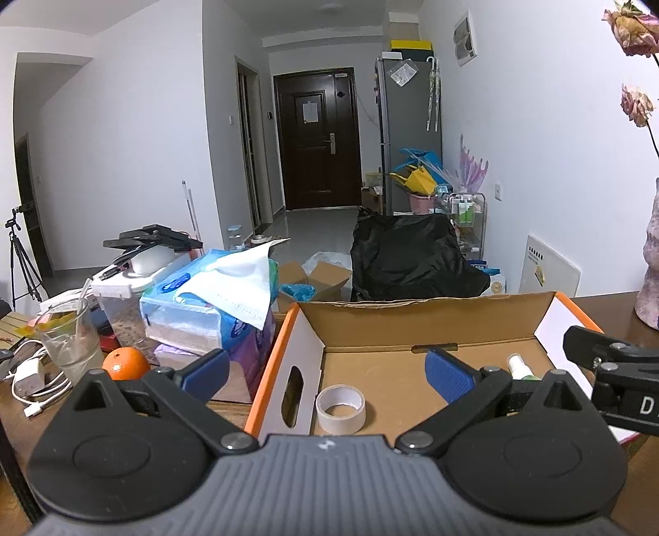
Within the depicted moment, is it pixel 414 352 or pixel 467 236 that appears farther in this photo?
pixel 467 236

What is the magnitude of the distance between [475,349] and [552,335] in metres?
0.10

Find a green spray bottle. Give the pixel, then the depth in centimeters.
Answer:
[520, 367], 26.8 centimeters

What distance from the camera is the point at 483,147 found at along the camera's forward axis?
1.64 m

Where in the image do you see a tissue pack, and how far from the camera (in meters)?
(214, 305), 0.262 meters

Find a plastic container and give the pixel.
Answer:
(124, 301)

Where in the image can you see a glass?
(70, 338)

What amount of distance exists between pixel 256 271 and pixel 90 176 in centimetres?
329.0

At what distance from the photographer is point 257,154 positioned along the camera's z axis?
359.1 centimetres

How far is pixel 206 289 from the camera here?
0.891 feet

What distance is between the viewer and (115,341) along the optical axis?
356 millimetres

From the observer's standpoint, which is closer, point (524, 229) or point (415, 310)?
point (415, 310)

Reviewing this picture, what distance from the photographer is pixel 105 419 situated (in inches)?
2.15

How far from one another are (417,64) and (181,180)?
7.682 feet

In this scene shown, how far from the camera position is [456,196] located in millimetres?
1720

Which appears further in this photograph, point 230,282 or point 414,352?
point 414,352

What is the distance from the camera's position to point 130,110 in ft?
6.87

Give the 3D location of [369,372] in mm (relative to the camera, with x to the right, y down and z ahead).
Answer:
(46, 108, 331)

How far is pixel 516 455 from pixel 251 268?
28.2 cm

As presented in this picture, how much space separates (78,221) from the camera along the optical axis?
100.90 inches

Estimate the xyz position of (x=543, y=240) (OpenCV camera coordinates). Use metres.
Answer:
(0.940, -0.150, 1.105)
